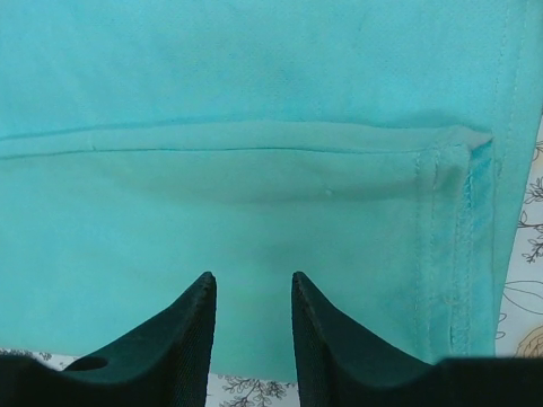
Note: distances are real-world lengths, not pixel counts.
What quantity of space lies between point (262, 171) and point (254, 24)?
0.061 metres

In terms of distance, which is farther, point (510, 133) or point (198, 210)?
point (198, 210)

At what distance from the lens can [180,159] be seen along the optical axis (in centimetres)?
20.3

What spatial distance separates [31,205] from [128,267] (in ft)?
0.200

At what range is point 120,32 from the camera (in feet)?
0.649

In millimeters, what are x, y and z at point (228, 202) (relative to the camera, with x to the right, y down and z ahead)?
(-20, 0, 205)

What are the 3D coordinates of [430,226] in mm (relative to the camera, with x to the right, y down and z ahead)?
(67, 10, 188)

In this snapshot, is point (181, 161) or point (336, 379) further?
point (181, 161)

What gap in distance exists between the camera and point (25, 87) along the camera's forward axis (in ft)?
0.701

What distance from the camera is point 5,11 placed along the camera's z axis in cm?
20.6

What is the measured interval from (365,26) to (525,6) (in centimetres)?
5.7

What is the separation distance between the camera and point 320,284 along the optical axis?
206mm

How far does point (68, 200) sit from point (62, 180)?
10mm

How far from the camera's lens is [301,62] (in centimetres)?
18.6

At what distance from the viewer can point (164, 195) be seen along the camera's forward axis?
0.211 metres

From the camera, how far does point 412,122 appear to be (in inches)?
7.17

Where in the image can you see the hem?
(234, 148)

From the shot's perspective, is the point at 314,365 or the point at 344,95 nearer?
the point at 314,365
